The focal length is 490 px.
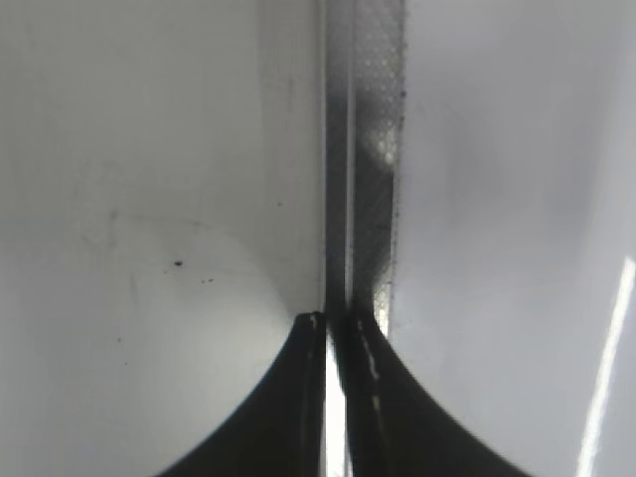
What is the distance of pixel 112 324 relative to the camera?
0.361ft

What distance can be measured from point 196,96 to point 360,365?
0.196 ft

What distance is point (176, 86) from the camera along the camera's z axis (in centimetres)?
9.2

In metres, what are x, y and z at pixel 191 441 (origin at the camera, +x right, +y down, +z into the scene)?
(-0.033, 0.057, 0.128)

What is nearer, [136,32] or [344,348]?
[136,32]

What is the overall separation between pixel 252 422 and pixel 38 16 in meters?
0.082

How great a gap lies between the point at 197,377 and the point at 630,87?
0.111 m

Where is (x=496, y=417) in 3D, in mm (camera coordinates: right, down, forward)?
(45, 50, 126)

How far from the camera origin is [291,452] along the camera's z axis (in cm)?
6.6

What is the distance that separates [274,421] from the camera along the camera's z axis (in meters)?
0.075

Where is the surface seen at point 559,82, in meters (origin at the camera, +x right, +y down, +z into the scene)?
(0.046, -0.027, 0.095)

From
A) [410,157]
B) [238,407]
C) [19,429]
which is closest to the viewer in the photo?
[238,407]

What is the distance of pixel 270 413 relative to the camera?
7.7 centimetres

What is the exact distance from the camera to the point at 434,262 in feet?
0.354

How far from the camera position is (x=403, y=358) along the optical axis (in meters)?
0.118

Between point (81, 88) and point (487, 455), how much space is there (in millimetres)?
91

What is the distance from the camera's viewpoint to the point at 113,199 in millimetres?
99

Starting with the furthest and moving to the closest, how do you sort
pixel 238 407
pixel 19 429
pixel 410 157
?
pixel 19 429, pixel 410 157, pixel 238 407

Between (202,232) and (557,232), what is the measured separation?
0.076 meters

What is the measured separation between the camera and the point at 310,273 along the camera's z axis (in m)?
0.108

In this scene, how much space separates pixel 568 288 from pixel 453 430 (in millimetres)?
57

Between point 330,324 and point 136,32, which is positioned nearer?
point 136,32

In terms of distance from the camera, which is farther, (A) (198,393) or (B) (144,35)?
(A) (198,393)
